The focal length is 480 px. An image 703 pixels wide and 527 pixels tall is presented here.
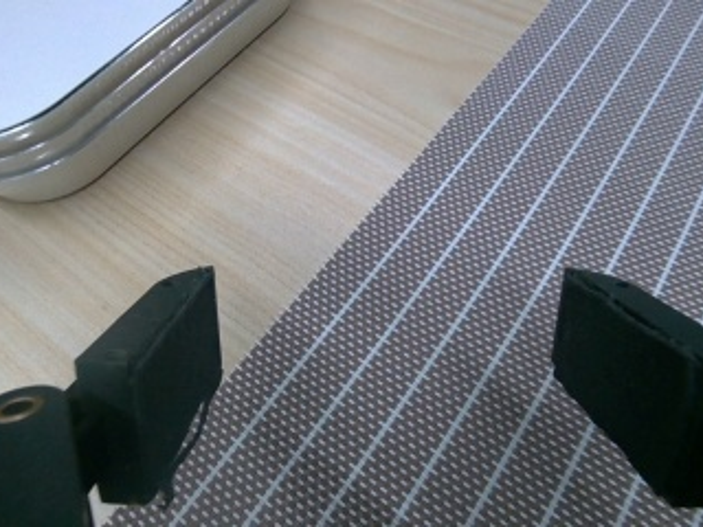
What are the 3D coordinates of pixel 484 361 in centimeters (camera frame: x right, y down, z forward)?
(3.3, 2.4, 11.9)

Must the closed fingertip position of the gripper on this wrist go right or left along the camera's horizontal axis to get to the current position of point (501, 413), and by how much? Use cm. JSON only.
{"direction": "right", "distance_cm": 2.8}

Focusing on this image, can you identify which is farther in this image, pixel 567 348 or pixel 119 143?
pixel 119 143

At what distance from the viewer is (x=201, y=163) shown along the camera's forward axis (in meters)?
0.150

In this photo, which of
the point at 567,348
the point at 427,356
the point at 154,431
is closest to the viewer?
the point at 154,431

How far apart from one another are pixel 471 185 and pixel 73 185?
0.390ft

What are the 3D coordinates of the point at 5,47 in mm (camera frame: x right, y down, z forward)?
(-128, -80, 173)

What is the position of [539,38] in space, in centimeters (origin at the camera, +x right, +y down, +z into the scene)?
(6.9, -8.3, 17.6)

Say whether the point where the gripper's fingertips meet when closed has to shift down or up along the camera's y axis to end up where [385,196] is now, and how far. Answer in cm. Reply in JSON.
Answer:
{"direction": "up", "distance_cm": 2.6}

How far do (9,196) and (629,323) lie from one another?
0.155 meters

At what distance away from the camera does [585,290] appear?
0.275ft

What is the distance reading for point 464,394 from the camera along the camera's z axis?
115 mm

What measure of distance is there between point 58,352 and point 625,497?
0.457 feet

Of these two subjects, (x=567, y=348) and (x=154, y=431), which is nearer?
(x=154, y=431)

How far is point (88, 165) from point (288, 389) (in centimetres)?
8.8

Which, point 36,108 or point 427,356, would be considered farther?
point 36,108

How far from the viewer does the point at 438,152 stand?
151mm

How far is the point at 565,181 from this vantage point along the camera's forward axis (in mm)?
145

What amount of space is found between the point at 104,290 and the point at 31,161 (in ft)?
0.127

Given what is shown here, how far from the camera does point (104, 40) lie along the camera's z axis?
17.4 cm

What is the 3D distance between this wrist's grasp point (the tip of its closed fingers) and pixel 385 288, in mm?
16

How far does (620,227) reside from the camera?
0.137m

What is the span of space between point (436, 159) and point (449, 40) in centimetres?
5.7

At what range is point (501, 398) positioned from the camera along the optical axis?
115 mm

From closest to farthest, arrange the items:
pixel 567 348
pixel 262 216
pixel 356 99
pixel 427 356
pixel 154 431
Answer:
pixel 154 431 < pixel 567 348 < pixel 427 356 < pixel 262 216 < pixel 356 99

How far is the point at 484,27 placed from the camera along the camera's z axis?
0.589 feet

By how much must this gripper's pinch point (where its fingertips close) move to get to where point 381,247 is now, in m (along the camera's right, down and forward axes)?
(0.001, -0.011, 0.022)
